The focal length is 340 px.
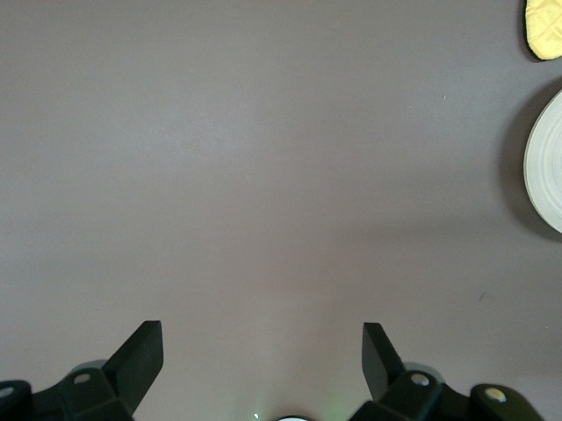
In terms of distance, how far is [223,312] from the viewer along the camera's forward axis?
2.225ft

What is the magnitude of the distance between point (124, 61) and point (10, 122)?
9.85 inches

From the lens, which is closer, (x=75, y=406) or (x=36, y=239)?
(x=75, y=406)

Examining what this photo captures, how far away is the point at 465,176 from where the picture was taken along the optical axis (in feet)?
1.976

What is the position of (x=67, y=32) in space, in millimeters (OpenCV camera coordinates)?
(-384, -322, 598)

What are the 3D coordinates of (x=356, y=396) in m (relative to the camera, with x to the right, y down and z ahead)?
(0.150, 0.376, 0.695)

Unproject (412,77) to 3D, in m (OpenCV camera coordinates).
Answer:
(0.219, -0.234, 0.577)

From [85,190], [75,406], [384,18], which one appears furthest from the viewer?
[85,190]

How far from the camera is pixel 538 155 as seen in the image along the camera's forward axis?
1.840 ft

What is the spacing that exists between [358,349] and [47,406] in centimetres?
65.2

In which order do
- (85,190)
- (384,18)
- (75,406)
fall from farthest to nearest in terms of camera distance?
(85,190) → (384,18) → (75,406)

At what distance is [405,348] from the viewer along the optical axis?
66.9cm

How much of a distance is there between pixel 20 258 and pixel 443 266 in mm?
833

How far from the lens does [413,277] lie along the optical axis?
0.642 meters

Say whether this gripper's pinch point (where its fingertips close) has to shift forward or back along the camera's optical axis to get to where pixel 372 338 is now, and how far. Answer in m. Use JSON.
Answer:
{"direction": "back", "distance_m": 0.031}

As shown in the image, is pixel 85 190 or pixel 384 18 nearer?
pixel 384 18

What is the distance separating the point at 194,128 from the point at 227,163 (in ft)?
0.284

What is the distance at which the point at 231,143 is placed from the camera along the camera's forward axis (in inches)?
24.16

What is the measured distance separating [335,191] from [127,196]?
0.391 m

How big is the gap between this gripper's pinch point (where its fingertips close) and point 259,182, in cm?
47.6

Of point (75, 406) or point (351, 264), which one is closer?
point (75, 406)

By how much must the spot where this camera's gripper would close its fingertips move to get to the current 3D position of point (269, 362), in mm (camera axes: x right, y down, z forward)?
(-20, 241, 529)

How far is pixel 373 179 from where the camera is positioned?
2.006 ft

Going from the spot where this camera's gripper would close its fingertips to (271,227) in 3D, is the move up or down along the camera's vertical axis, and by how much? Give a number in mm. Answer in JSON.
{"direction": "up", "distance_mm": 37}

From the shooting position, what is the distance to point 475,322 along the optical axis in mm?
651

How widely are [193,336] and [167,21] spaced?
1.948 feet

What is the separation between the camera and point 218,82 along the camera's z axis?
0.596 m
